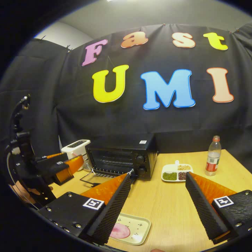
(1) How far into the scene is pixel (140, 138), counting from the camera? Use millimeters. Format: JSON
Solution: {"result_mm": 587}
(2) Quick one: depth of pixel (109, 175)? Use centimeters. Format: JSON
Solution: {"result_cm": 50.2}
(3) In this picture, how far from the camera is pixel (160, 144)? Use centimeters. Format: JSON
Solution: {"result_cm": 70.8}
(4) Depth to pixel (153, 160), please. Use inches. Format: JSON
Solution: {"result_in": 20.3}
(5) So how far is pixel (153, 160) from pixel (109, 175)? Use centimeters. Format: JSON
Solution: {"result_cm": 23.3}
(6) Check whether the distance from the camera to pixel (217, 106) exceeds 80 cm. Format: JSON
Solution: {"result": false}
